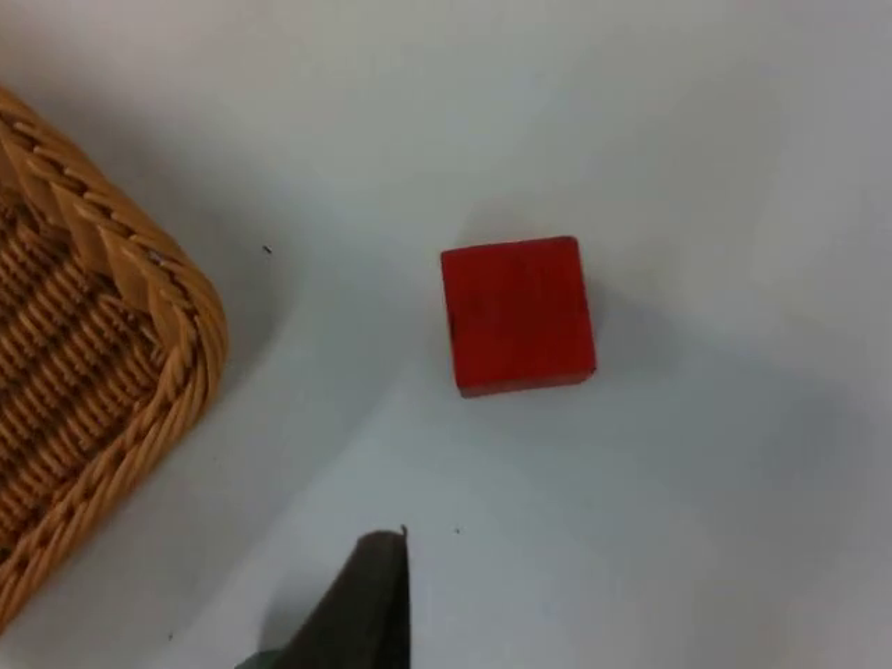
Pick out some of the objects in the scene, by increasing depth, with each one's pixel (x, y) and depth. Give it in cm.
1. red cube: [519, 314]; 29.3 cm
2. brown wicker basket: [113, 343]; 33.8 cm

